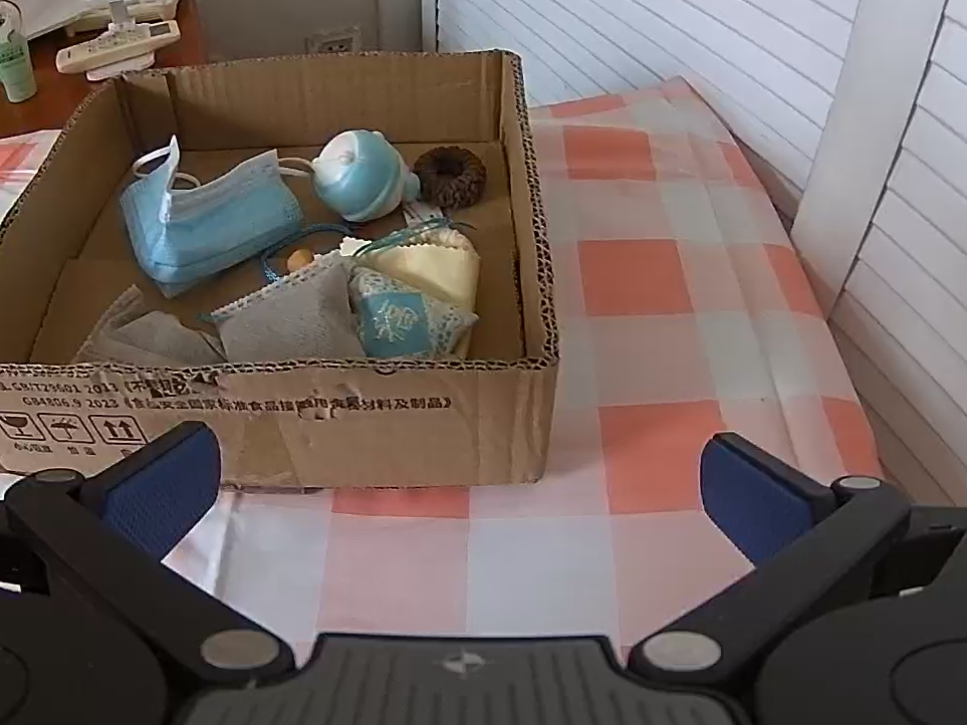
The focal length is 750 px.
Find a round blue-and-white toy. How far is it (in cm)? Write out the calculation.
Position in the image: (359, 170)
Edges: (334, 136), (386, 215)
Apparent size = √((386 − 334)² + (215 − 136)²) = 95 px
Physical size ≈ 4.7 cm
Distance = focal length × physical size / apparent size = 750 × 4.7 / 95 = 37.1 cm
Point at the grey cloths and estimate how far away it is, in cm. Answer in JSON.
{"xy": [279, 323], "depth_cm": 30.0}
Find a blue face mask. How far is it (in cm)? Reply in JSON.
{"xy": [210, 220], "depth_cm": 33.7}
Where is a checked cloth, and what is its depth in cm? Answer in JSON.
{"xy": [689, 273], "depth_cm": 38.2}
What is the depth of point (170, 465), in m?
0.116
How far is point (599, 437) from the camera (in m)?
0.306
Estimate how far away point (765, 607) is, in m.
0.067
